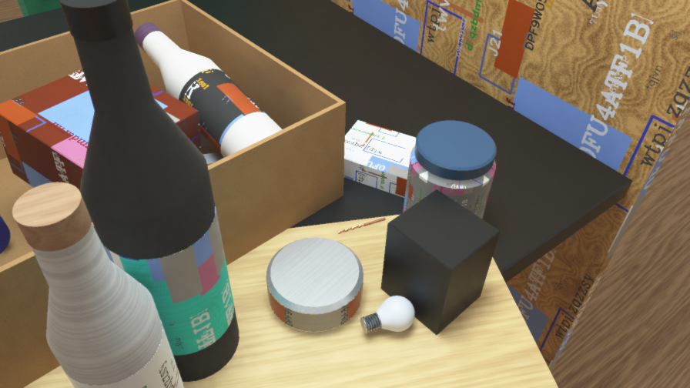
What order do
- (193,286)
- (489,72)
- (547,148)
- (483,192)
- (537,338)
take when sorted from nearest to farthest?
(193,286) → (483,192) → (547,148) → (489,72) → (537,338)

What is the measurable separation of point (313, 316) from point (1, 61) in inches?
16.72

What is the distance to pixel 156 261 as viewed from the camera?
1.138ft

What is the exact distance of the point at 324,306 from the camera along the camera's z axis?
0.461 meters

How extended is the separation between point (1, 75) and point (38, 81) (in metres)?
0.038

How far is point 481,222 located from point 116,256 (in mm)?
277

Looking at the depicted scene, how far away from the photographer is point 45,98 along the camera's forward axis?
0.491 metres

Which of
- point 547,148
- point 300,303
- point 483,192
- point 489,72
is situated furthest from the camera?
point 489,72

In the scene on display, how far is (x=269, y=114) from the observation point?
0.642 m

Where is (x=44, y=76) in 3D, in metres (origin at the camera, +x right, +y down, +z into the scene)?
(-0.332, -0.130, 0.620)

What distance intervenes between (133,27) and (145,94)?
41.0 cm

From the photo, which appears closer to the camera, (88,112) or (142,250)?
(142,250)

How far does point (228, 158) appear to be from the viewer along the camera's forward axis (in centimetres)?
46.4

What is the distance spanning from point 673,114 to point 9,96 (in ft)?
2.310

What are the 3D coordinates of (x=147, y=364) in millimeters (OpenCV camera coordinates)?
(-117, 101, 332)

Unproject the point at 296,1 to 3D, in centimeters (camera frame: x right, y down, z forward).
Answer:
(-8.4, -33.1, 96.3)

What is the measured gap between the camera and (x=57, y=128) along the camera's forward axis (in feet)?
1.522

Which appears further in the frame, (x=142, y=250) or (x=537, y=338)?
(x=537, y=338)

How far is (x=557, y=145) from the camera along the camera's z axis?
2.239 ft

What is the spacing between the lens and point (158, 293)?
1.207 feet

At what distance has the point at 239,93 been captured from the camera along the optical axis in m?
0.551

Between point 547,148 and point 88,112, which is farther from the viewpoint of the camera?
point 547,148

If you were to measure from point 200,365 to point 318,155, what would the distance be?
0.218 meters
